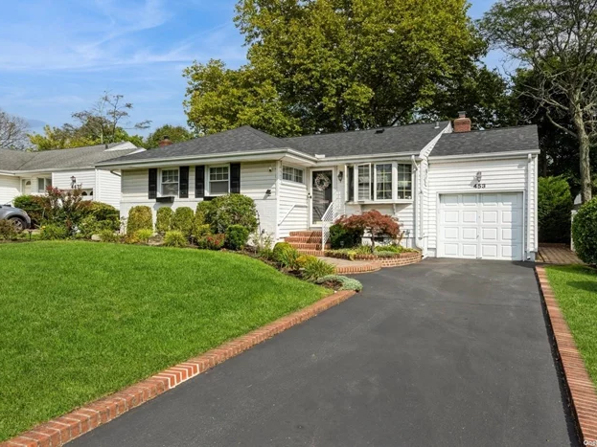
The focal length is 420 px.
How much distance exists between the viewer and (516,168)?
43.3ft

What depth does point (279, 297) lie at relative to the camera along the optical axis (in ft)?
23.3

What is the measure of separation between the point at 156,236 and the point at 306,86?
15589 mm

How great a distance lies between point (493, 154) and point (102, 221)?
12816 mm

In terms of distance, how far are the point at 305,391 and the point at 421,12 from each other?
83.0 feet

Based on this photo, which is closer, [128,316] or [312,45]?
[128,316]

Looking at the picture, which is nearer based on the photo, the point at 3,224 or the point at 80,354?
the point at 80,354

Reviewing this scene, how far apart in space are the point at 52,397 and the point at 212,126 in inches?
939

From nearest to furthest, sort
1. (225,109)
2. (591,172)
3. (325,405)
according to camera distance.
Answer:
(325,405)
(591,172)
(225,109)

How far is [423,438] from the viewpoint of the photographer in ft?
10.3

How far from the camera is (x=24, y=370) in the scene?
3.75 m

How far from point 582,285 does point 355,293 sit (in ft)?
14.6

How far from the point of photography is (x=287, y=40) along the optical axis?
85.1ft

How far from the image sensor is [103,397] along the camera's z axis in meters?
3.51

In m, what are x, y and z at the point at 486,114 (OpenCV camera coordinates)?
(11.32, -6.59, 25.67)

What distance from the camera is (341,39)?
81.7 feet

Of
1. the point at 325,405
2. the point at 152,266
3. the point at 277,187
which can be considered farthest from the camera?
the point at 277,187

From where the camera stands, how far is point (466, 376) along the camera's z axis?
4.29 meters

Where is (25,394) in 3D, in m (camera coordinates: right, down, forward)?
(-2.20, 1.38, 3.37)

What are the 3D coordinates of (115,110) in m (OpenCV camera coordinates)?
(-17.82, -11.01, 40.86)

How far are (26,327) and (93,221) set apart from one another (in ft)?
30.6

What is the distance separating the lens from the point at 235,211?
13.2m

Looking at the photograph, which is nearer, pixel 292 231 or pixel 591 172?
pixel 292 231
